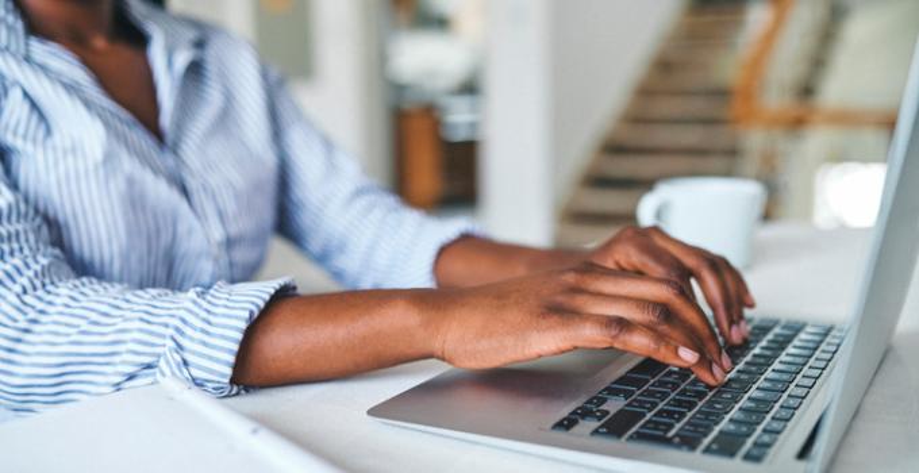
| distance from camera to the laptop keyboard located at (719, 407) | 75.9 centimeters |
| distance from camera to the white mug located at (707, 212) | 117.3 centimeters |
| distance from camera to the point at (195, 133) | 120.6 centimeters |
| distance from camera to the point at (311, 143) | 134.8 centimeters |
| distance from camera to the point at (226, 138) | 123.8 centimeters |
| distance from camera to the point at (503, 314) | 83.8 centimeters |
